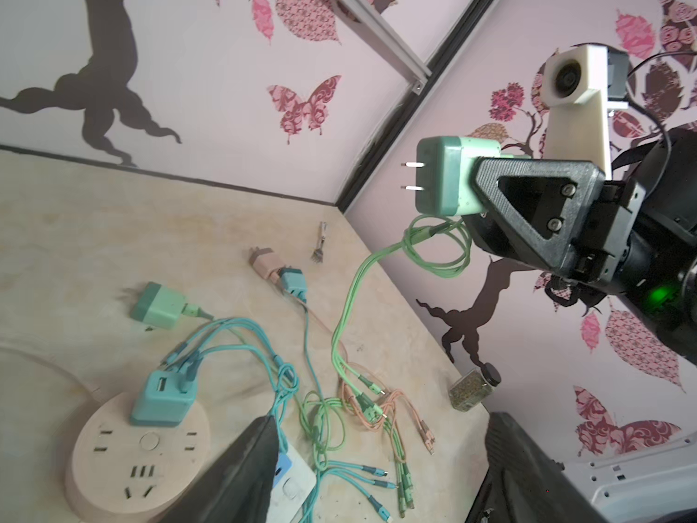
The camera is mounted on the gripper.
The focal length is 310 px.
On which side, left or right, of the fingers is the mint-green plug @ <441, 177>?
Right, as far as I can tell.
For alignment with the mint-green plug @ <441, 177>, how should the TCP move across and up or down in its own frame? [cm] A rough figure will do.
It's 4 cm to the right and 5 cm up in the gripper's frame.
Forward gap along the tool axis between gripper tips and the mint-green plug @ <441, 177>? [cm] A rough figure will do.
Something like 11 cm.
